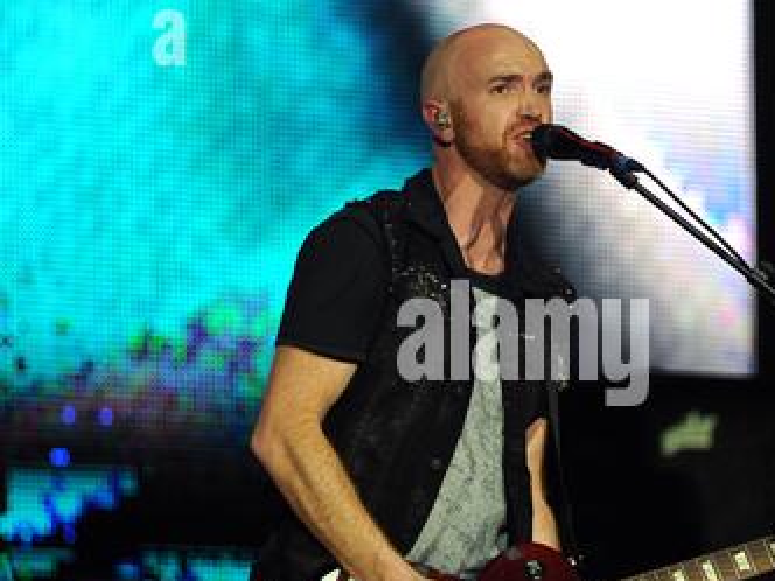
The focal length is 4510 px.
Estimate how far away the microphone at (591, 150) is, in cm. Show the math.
Edge pixels: (531, 144), (642, 166)
True size across the line of sight ≈ 21.7 cm
Size in pixels = √((642 − 531)² + (166 − 144)²) = 113 px
Distance from the camera = focal length × true size ÷ size in pixels = 4510 × 21.7 ÷ 113 = 866.1 cm
